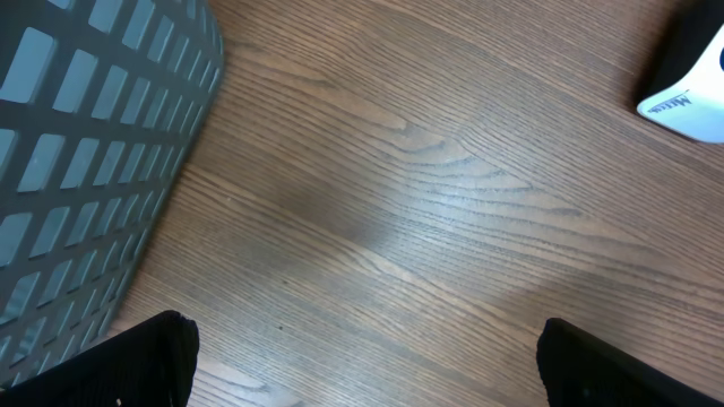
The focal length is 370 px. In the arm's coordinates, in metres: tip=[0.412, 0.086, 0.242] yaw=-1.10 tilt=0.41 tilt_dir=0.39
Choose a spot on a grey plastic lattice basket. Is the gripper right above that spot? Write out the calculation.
Grey plastic lattice basket: pixel (111, 62)
Going straight down, the gripper lands at: (352, 227)
Gap right in the image ≈ -0.112 m
Gap up in the image ≈ 0.094 m
Image right, in the arm's axes = (cos(yaw), sin(yaw)) = (cos(-1.10), sin(-1.10)) = (0.454, -0.891)
Image up, in the arm's axes = (-sin(yaw), cos(yaw)) = (0.891, 0.454)
Move = gap right * image right + gap up * image up = -0.112 * (0.454, -0.891) + 0.094 * (0.891, 0.454) = (0.033, 0.142) m
New position = tip + move = (0.412, 0.086) + (0.033, 0.142) = (0.445, 0.228) m
Length of the move = sqrt(0.033^2 + 0.142^2) = 0.146 m
Lined up (within 0.02 m)? 0.146 >= 0.02, so no
